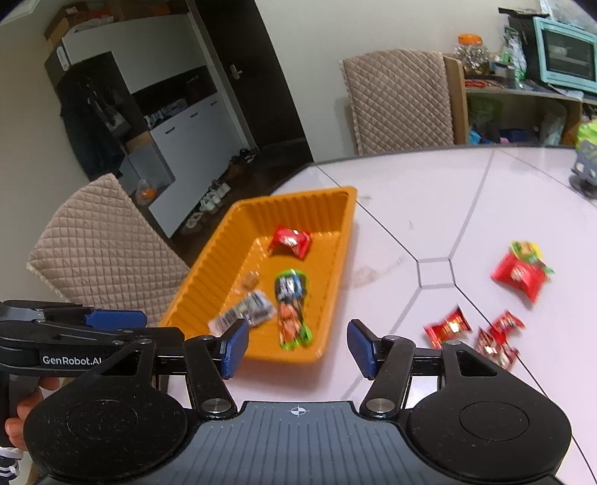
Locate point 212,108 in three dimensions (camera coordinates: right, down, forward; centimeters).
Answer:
(-91.3, -158.7, 255.1)

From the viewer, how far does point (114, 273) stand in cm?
78.2

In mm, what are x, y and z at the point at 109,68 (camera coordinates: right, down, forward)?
(-1491, -1487, 1421)

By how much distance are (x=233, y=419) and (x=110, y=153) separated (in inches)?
88.97

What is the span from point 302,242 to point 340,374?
0.687 feet

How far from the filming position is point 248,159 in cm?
295.4

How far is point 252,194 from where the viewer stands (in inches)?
93.58

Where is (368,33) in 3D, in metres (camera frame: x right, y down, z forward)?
(0.321, -1.034, 0.949)

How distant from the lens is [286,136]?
300.3 cm

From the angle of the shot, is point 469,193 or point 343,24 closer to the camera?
point 469,193

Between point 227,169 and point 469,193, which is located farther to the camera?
point 227,169

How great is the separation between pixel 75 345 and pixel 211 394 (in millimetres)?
105

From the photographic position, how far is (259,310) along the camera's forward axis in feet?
1.131

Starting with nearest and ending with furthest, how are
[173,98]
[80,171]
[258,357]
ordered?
[258,357] → [80,171] → [173,98]

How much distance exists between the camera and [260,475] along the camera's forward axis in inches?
1.47

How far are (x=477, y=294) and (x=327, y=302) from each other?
0.611 ft

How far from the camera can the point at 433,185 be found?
0.459 metres

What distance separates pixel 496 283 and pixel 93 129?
7.949 feet

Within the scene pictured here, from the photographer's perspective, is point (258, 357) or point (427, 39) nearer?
point (258, 357)

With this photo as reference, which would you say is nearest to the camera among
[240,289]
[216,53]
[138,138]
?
[240,289]

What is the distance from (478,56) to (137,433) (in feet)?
4.423

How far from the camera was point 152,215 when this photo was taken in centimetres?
193.7

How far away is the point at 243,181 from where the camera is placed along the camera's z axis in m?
2.663
